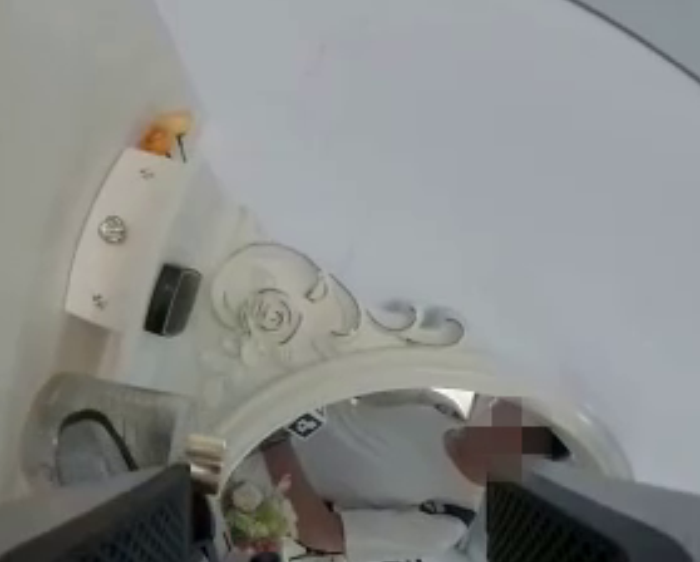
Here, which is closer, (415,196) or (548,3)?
(415,196)

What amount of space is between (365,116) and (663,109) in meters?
0.60

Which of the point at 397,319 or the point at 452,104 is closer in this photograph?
the point at 397,319

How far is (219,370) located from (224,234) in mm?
153

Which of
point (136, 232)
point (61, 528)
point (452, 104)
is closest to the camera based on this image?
point (61, 528)

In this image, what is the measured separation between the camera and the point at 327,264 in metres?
0.44

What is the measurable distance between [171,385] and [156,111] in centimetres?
29.2

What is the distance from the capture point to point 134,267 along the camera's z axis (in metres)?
0.29

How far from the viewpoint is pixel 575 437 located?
1.410 ft

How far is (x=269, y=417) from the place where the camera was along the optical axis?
397 mm

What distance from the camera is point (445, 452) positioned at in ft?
1.49

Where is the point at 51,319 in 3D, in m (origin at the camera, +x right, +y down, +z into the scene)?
(-0.263, 0.034, 0.279)

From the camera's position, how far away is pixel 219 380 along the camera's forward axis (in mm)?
400

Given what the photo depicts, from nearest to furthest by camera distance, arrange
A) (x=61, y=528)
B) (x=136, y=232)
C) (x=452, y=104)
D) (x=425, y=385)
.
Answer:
(x=61, y=528) < (x=136, y=232) < (x=425, y=385) < (x=452, y=104)

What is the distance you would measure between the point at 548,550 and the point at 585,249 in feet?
1.78

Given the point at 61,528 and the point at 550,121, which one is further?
the point at 550,121

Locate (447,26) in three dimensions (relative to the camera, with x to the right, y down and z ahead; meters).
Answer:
(0.158, -0.406, 0.530)

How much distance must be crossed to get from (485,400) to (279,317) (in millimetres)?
274

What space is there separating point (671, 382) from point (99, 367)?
0.78m

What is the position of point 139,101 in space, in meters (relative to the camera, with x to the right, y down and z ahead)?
(-0.202, -0.175, 0.316)

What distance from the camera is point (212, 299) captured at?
1.327 ft

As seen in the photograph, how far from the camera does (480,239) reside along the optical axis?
0.48 meters

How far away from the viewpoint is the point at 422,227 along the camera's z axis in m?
0.47
